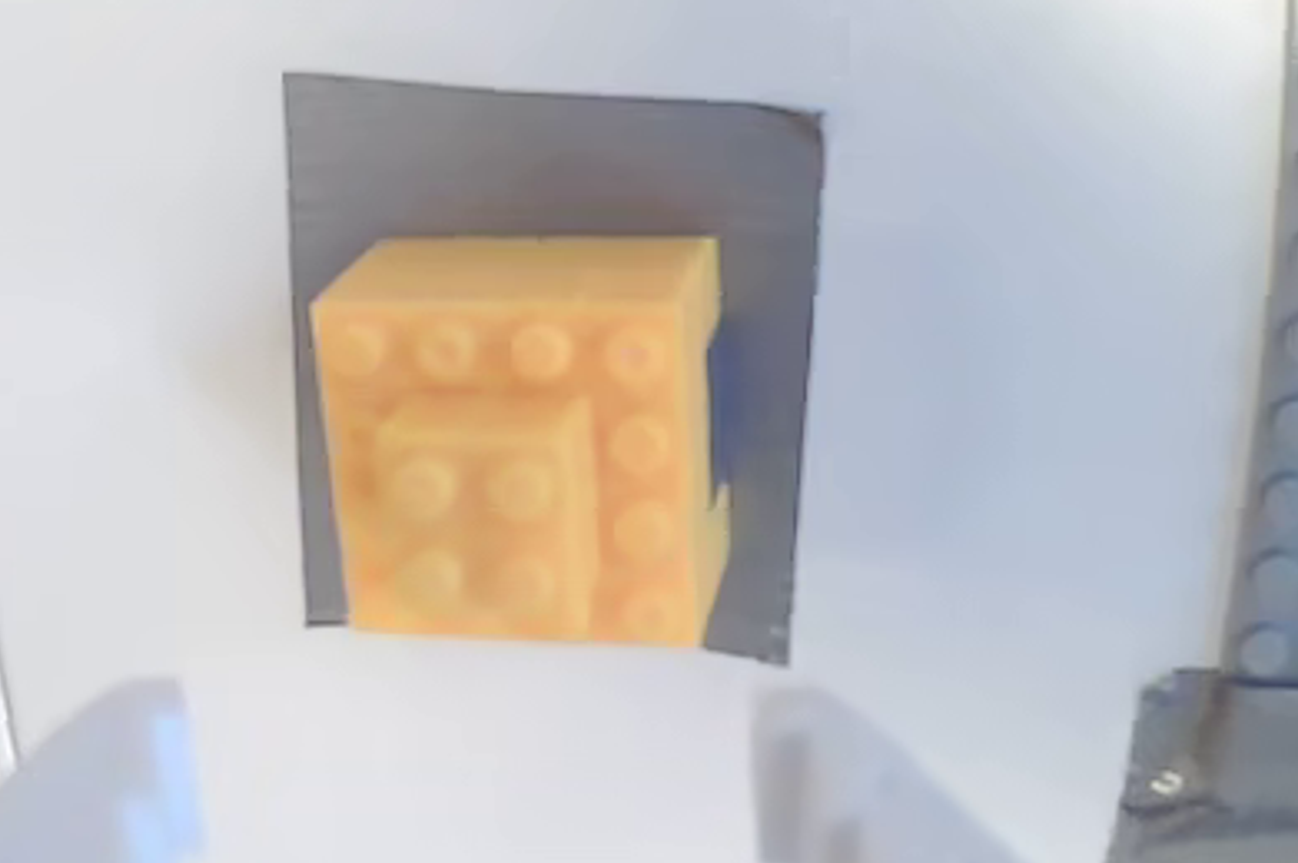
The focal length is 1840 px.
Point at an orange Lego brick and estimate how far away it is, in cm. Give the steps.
Location: (476, 346)
Endpoints: (330, 441), (708, 441)
Size in pixels = 708 - 330 = 378 px
Physical size ~ 3.3 cm
Depth = focal length * physical size / size in pixels = 1840 * 3.3 / 378 = 16.1 cm
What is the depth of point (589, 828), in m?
0.19
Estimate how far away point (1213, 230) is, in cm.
15.7
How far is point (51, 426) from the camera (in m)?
0.19
